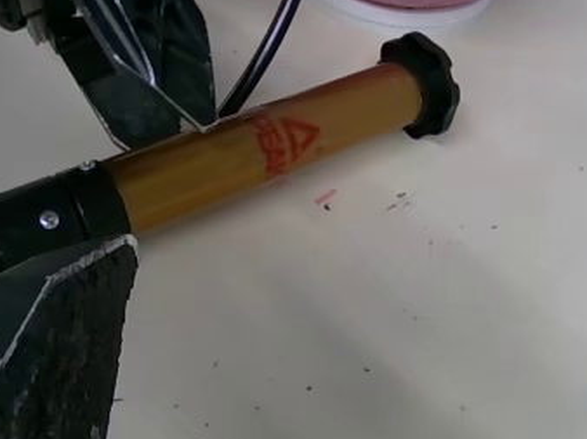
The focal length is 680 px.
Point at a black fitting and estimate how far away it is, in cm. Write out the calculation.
Location: (428, 61)
Endpoints: (407, 36), (441, 132)
Apparent size = √((441 - 407)² + (132 - 36)²) = 102 px
True size ≈ 4.3 cm
Depth = focal length × true size / apparent size = 680 × 4.3 / 102 = 28.7 cm
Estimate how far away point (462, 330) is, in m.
0.242
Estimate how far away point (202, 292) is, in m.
0.242
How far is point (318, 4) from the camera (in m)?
0.365
